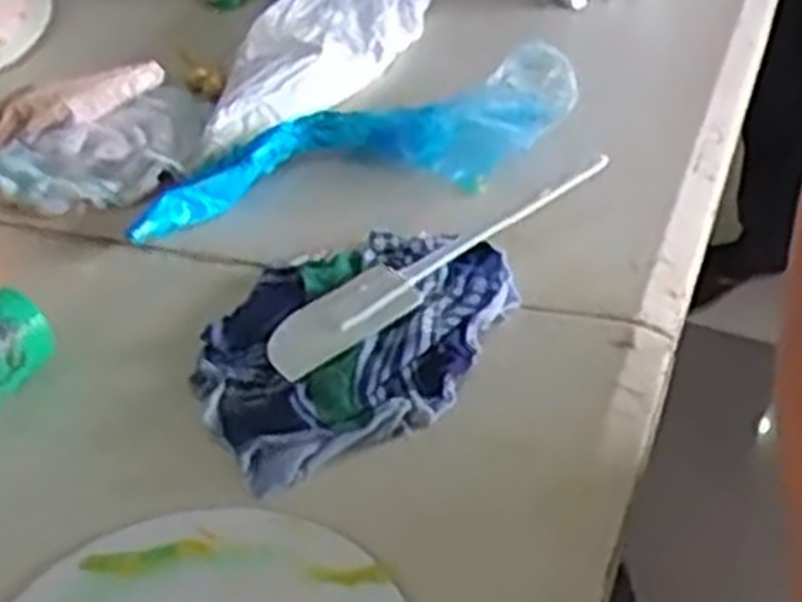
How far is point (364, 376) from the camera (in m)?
0.579
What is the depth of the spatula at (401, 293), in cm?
61.0
